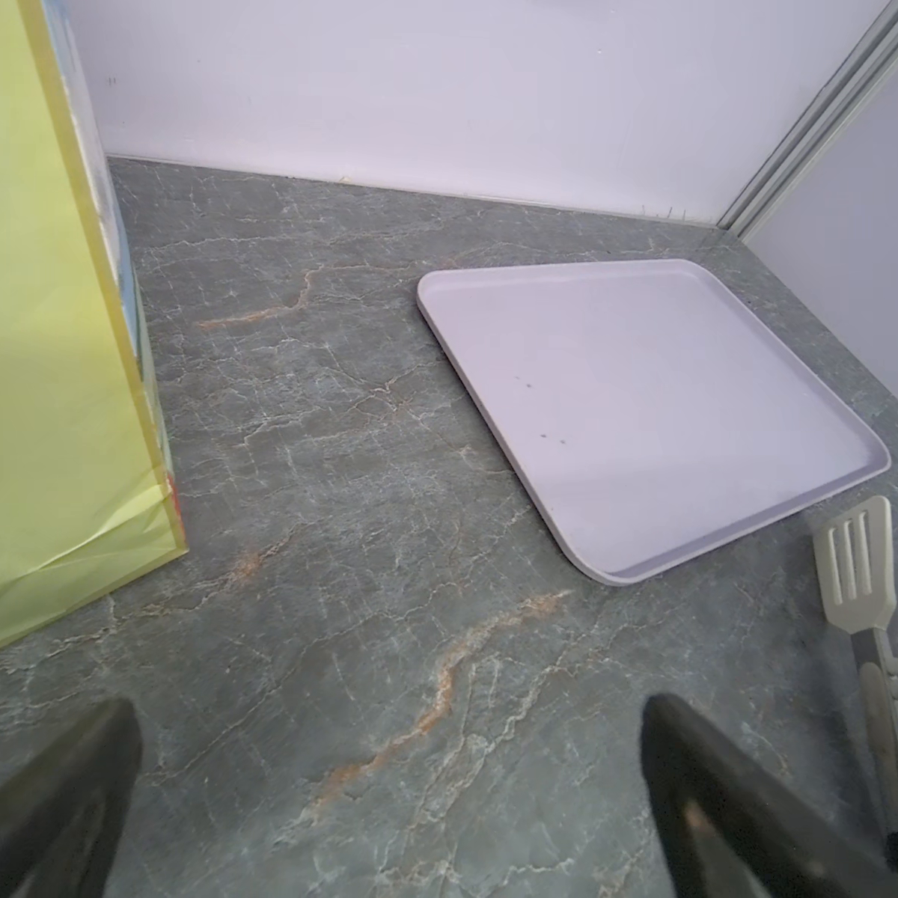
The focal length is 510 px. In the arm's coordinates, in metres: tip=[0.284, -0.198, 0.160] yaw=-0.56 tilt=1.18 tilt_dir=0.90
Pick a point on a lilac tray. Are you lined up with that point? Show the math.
Lilac tray: pixel (671, 432)
Where the gripper would land, going straight down: (280, 822)
Offset right in the image ≈ 0.279 m
Offset up in the image ≈ 0.241 m
Image right, in the arm's axes = (cos(yaw), sin(yaw)) = (cos(-0.56), sin(-0.56)) = (0.847, -0.531)
Image up, in the arm's axes = (-sin(yaw), cos(yaw)) = (0.531, 0.847)
Move = offset right · image right + offset up · image up = 0.279 · (0.847, -0.531) + 0.241 · (0.531, 0.847) = (0.364, 0.056) m
Target = tip + move = (0.284, -0.198) + (0.364, 0.056) = (0.648, -0.142) m
Length of the move = √(0.364² + 0.056²) = 0.368 m
Lined up (within 0.02 m)? 0.368 ≥ 0.02, so no
